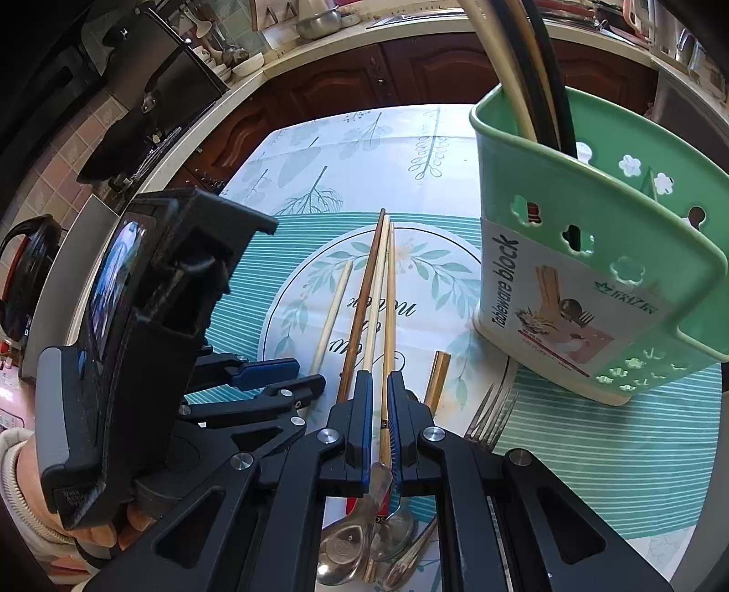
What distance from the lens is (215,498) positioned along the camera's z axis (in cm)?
5.3

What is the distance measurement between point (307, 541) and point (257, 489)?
0.074 feet

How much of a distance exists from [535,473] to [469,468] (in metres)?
0.019

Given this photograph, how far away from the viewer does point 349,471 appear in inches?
2.71

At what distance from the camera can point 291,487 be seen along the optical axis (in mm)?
57

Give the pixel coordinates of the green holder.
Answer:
(570, 255)

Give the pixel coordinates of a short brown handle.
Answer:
[438, 378]

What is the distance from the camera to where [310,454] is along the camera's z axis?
0.070 metres

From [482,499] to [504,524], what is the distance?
1.5 cm

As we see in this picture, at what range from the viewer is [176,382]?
0.077 m

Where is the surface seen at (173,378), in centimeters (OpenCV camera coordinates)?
(-6.6, 2.3, 7.6)

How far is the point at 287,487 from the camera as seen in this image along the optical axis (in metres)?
0.056

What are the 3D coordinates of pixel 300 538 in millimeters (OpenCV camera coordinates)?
(-14, 47, 42)

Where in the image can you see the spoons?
(346,547)

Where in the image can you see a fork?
(490,415)

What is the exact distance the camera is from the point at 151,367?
68 millimetres

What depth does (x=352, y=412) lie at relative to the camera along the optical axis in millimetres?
93
